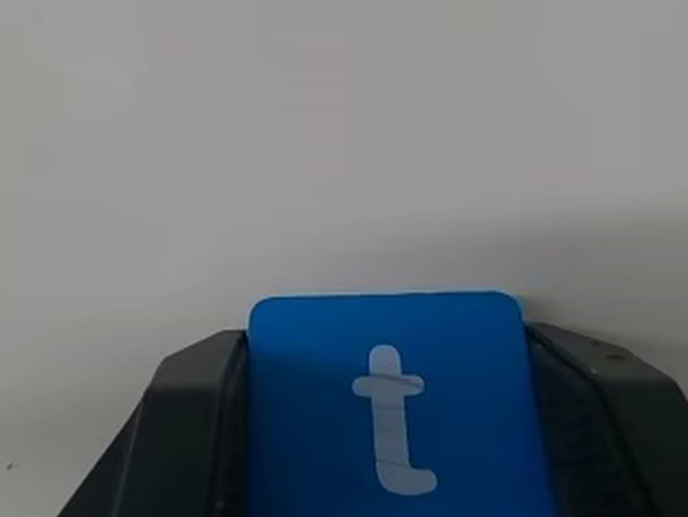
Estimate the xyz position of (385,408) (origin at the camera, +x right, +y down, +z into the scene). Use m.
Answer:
(0.004, 0.016, 0.091)

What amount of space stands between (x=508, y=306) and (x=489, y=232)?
2.0 centimetres

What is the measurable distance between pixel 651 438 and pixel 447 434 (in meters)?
0.023

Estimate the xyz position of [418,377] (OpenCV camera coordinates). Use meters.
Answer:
(0.008, 0.013, 0.093)

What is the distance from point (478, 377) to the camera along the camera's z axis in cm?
9.3

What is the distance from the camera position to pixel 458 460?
3.48 inches

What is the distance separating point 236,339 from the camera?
0.093m

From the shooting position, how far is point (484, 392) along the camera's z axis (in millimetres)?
92

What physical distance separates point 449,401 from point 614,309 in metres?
0.032

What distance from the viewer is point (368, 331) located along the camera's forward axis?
0.096 meters

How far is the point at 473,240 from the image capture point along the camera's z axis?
0.116m

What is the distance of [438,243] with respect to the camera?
0.380 feet

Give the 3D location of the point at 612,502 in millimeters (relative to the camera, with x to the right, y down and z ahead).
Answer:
(22, 20, 71)

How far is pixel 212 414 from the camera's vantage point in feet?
0.244

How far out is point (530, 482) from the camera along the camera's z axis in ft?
0.287
